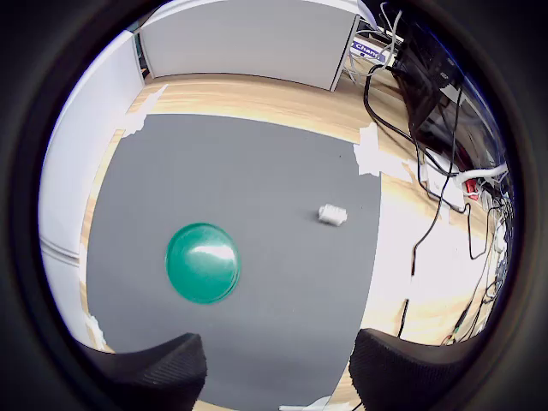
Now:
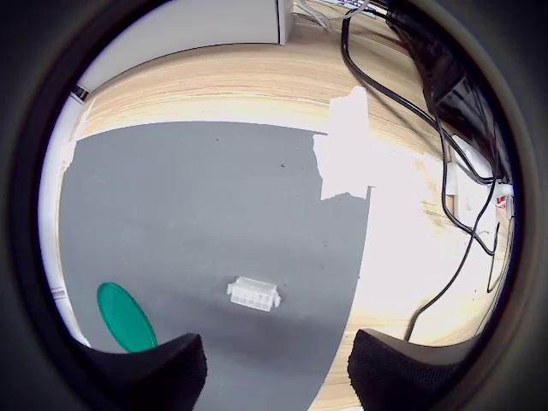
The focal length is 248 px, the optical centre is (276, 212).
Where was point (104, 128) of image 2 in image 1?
[195, 112]
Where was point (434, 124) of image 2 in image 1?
[414, 142]
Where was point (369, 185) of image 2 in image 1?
[380, 170]
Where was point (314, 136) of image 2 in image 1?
[353, 145]
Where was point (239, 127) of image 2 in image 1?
[314, 134]
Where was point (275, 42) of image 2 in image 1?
[327, 89]
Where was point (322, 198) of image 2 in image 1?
[359, 174]
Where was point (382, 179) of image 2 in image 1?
[386, 169]
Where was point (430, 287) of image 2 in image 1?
[420, 232]
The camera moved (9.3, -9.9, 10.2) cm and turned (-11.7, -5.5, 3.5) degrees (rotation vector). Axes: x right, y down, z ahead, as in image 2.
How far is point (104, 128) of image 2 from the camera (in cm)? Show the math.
Same point in image 1: (195, 112)
Lens distortion: too large to triangulate
Depth: about 16.7 cm
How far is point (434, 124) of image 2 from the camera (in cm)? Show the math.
Same point in image 1: (414, 142)
Lens distortion: too large to triangulate
Depth: about 12.2 cm
